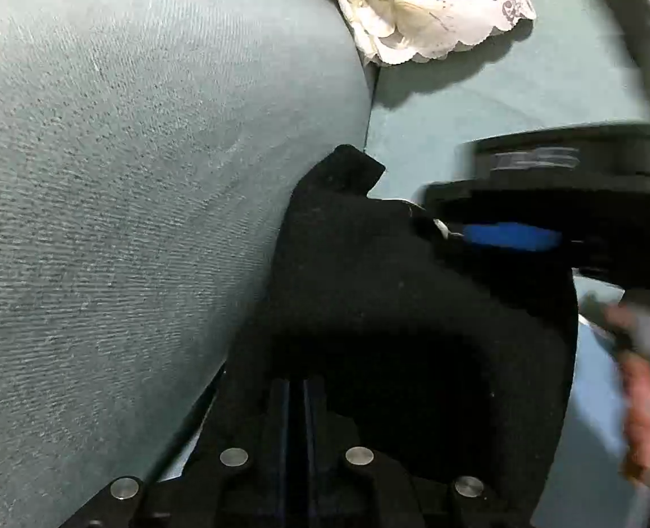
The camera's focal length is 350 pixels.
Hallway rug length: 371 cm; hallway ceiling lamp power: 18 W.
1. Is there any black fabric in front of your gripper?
Yes, there is.
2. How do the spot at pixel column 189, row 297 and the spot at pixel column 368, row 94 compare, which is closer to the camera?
The spot at pixel column 189, row 297.
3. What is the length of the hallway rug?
The hallway rug is 371 cm long.
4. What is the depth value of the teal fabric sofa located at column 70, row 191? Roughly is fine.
Approx. 74 millimeters.
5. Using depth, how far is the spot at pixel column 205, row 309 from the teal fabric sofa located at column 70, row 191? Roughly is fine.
Approx. 82 millimeters.
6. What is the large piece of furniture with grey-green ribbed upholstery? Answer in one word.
Sofa
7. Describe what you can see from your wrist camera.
A piece of black fabric lies on a pale blue-green upholstered surface, beside a large padded section with a ribbed texture. A blurry black device with a blue patch reaches in from the right, near what looks like part of a person's hand. A cream-coloured item with a scalloped edge is at the top, and your dark gripper is at the bottom.
